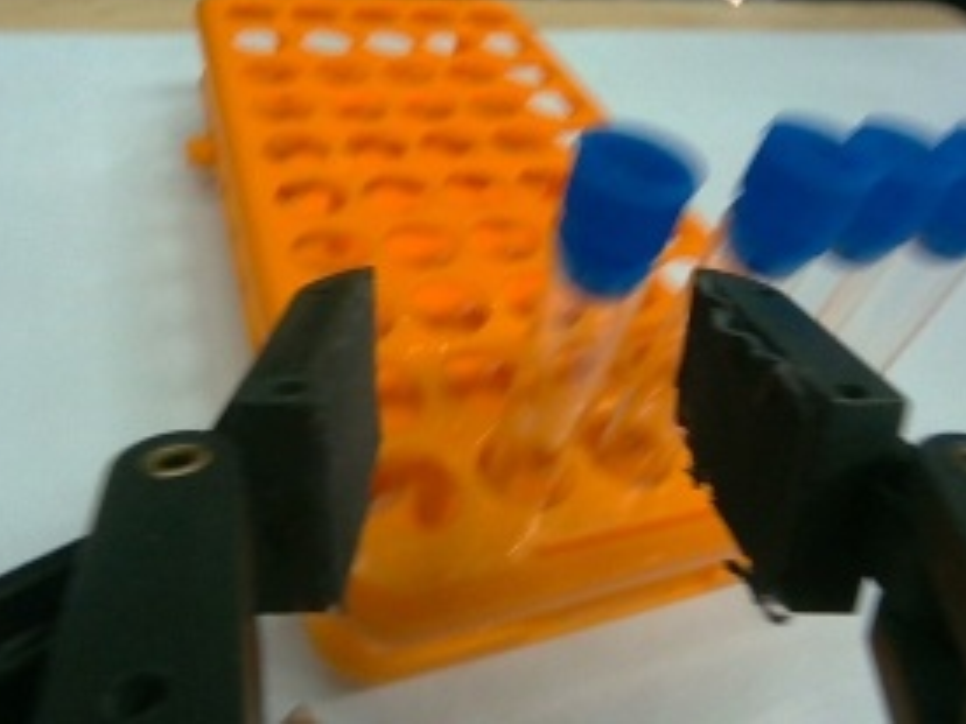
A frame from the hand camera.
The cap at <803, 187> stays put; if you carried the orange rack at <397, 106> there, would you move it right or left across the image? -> right
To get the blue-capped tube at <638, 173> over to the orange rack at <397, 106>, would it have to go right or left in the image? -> left
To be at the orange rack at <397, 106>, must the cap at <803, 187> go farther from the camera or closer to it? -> farther
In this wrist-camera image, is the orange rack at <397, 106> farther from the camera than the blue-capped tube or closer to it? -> farther
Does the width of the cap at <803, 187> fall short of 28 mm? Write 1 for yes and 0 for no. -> 1
